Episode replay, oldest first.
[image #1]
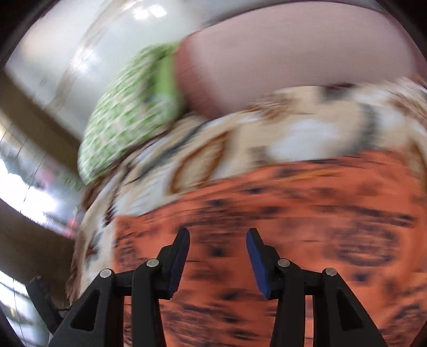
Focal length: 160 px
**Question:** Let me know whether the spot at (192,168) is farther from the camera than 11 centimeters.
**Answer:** Yes

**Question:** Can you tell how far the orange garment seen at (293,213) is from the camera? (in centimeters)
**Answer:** Roughly 13.5 centimeters

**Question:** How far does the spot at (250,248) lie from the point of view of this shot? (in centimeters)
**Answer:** Roughly 9.9 centimeters

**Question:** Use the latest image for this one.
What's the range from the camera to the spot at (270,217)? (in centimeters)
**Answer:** Roughly 14.6 centimeters

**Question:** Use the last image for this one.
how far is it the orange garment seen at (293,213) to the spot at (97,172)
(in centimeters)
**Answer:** Roughly 54.3 centimeters

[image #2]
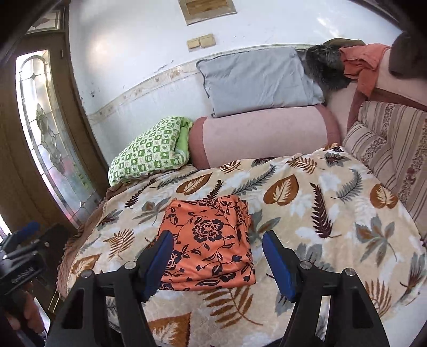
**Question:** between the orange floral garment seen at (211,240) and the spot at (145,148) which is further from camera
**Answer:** The spot at (145,148)

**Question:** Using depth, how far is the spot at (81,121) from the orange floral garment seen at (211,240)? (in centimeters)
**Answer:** Roughly 135.6 centimeters

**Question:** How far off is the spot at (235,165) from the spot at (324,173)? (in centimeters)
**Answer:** Roughly 40.1 centimeters

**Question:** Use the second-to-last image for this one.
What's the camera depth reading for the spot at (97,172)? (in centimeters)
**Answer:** Roughly 42.7 centimeters

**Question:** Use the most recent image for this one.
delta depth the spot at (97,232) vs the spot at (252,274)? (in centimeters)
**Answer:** Roughly 30.8 centimeters

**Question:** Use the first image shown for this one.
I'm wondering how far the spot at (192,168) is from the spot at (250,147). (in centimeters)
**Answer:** Roughly 9.9 centimeters

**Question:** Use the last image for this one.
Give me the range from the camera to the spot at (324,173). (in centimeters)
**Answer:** Roughly 53.6 centimeters

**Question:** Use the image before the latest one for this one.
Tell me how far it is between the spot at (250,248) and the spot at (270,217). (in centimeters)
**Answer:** Roughly 5.6 centimeters

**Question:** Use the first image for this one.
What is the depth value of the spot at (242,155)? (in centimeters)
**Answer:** Roughly 22.4 centimeters

